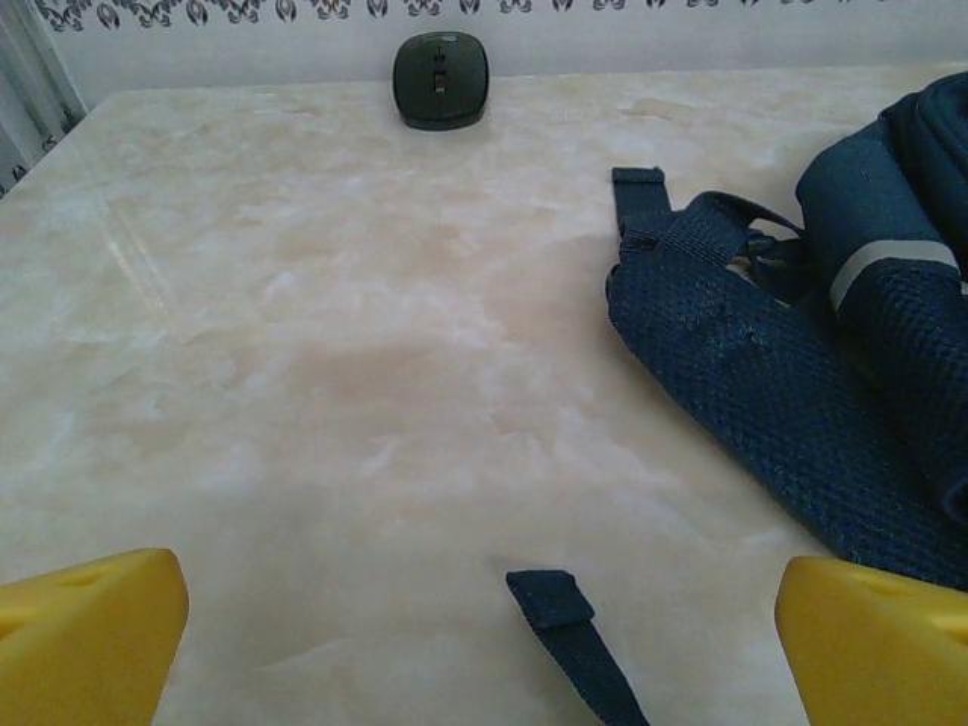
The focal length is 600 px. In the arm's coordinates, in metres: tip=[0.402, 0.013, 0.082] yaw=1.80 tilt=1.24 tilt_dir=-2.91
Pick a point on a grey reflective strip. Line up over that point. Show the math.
Grey reflective strip: at (926, 250)
Spot straight below the gripper: (479, 713)
Offset right in the image ≈ 0.137 m
Offset up in the image ≈ 0.112 m
Image right, in the arm's axes = (cos(yaw), sin(yaw)) = (cos(1.80), sin(1.80)) = (-0.227, 0.974)
Image up, in the arm's axes = (-sin(yaw), cos(yaw)) = (-0.974, -0.227)
Move = offset right * image right + offset up * image up = 0.137 * (-0.227, 0.974) + 0.112 * (-0.974, -0.227) = (-0.140, 0.108) m
Goal = tip + move = (0.402, 0.013) + (-0.140, 0.108) = (0.262, 0.121) m
Distance to move = sqrt((-0.140)^2 + 0.108^2) = 0.177 m
Lined up to begin with (within 0.02 m)? 0.177 >= 0.02, so no
